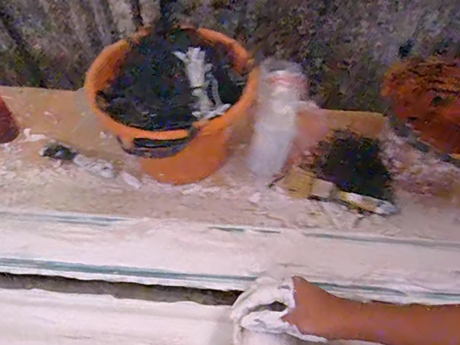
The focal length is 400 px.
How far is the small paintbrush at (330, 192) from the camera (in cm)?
73.9
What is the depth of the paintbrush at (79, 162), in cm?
77.7
